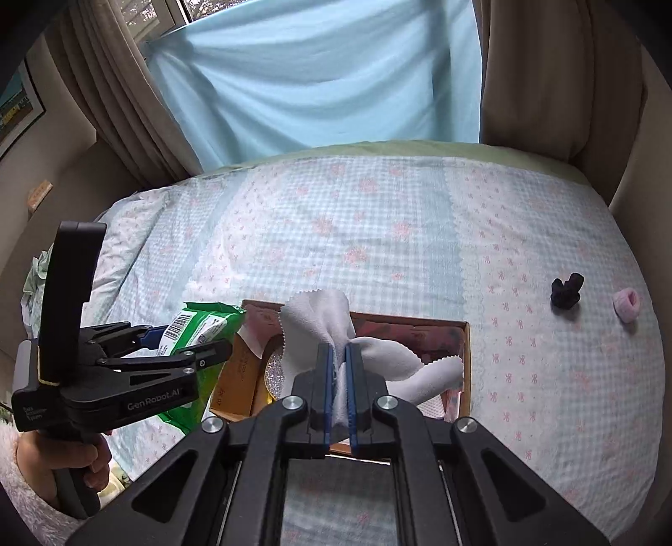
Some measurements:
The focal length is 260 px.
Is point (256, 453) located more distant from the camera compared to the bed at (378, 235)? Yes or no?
No.
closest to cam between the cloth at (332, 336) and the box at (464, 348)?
The cloth.
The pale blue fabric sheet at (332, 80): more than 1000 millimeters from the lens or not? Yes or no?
No.
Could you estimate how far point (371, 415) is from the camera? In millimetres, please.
74 millimeters.
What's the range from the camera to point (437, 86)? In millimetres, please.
613 millimeters.
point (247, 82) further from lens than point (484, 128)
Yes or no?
Yes.
